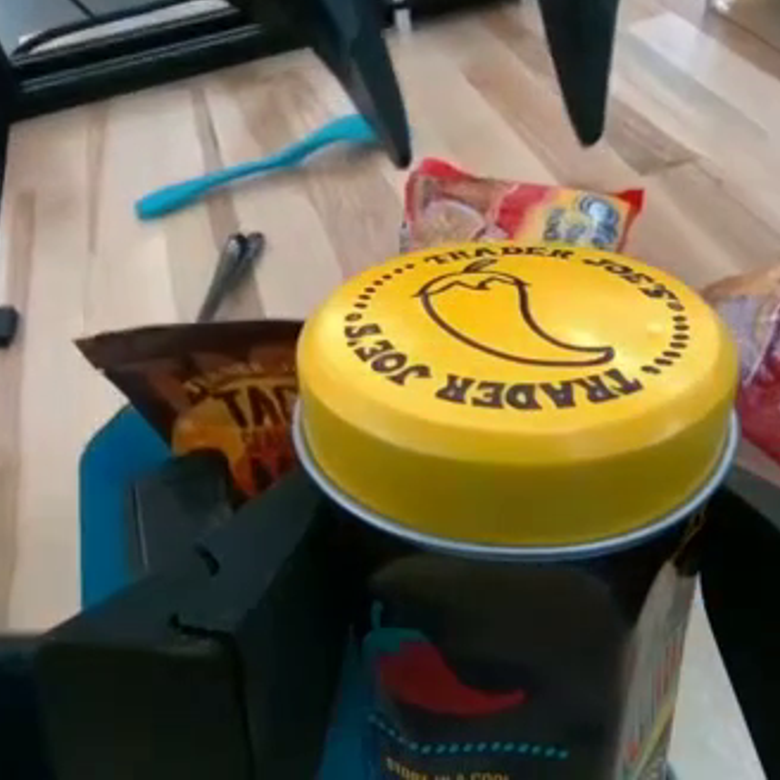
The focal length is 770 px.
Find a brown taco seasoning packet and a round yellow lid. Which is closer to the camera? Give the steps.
Brown taco seasoning packet: at (205, 376), depth ≈ 20.8 cm
Round yellow lid: at (517, 367), depth ≈ 7.7 cm
Comparison: 7.7 < 20.8
Closer: round yellow lid
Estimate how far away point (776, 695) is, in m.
0.081
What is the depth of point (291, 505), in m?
0.085
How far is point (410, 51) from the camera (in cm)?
58.8
